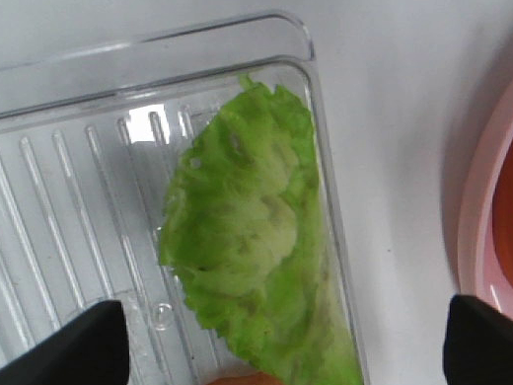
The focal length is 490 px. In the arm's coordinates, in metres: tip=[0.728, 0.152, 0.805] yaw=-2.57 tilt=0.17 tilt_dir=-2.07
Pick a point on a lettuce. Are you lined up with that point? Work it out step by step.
Lettuce: pixel (244, 245)
Spot straight below the gripper: (259, 247)
Error right in the picture ≈ -0.005 m
Error up in the picture ≈ 0.001 m
Picture right, in the arm's axes = (cos(yaw), sin(yaw)) = (cos(-2.57), sin(-2.57)) = (-0.841, -0.541)
Picture up, in the arm's axes = (-sin(yaw), cos(yaw)) = (0.541, -0.841)
Move = error right × picture right + error up × picture up = -0.005 × (-0.841, -0.541) + 0.001 × (0.541, -0.841) = (0.005, 0.002) m
New position = tip + move = (0.728, 0.152) + (0.005, 0.002) = (0.733, 0.154) m
Distance to move = √(0.005² + 0.002²) = 0.005 m
Lined up (within 0.02 m)? 0.005 < 0.02, so yes
